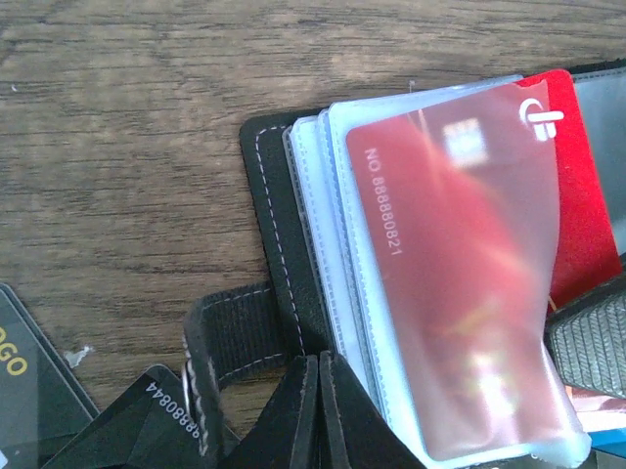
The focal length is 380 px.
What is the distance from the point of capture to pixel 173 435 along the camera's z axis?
0.091 m

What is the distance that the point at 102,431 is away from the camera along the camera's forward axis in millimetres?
88

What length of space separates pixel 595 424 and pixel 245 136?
12.5cm

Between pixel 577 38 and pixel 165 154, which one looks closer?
pixel 165 154

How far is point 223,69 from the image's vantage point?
0.100 metres

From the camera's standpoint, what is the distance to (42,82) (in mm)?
91

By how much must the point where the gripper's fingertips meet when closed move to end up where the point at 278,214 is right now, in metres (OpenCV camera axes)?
(-0.010, -0.041, 0.001)

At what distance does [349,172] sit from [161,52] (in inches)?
2.25

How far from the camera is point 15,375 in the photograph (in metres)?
0.086

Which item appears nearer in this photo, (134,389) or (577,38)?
(134,389)

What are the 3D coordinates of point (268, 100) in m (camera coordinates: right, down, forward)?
(-0.013, -0.037, 0.102)

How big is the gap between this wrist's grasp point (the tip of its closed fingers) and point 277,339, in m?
0.014

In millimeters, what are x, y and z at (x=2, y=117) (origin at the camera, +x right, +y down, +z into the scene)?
(-74, -28, 89)

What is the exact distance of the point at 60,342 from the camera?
8.9 centimetres

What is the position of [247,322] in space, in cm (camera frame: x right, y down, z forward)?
(-1.7, 2.1, 9.5)

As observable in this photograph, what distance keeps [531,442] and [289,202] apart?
3.34 inches

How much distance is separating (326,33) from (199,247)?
0.224ft

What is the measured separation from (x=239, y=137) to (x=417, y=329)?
0.066 meters

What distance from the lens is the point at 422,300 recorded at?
92mm

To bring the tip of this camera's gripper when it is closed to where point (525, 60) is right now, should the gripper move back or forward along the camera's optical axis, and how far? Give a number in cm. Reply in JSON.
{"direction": "forward", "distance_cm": 2.4}

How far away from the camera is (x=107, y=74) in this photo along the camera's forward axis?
3.70 inches

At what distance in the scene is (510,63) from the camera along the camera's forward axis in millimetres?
117

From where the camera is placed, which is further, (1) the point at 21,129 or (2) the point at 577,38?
(2) the point at 577,38

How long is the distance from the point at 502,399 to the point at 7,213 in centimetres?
12.6

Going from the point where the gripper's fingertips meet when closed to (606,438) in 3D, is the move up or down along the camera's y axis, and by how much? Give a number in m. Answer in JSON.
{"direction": "down", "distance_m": 0.025}
